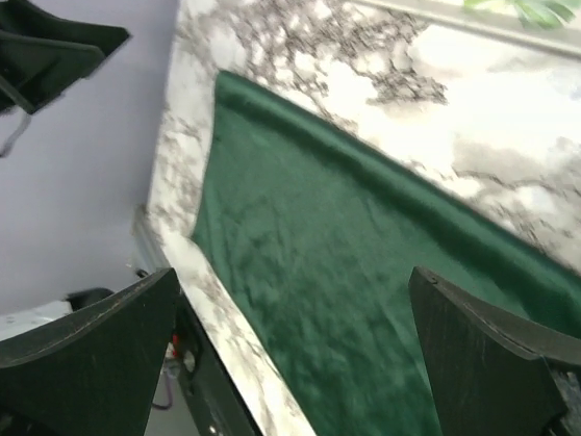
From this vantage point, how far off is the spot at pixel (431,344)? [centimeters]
approximately 12.2 centimeters
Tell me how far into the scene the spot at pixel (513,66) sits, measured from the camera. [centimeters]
approximately 21.7 centimeters
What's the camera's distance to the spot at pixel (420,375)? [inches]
approximately 10.4 inches
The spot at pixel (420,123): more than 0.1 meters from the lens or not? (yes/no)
yes
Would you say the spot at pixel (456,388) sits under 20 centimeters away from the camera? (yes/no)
yes
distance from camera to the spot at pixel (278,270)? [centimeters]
approximately 41.0 centimeters
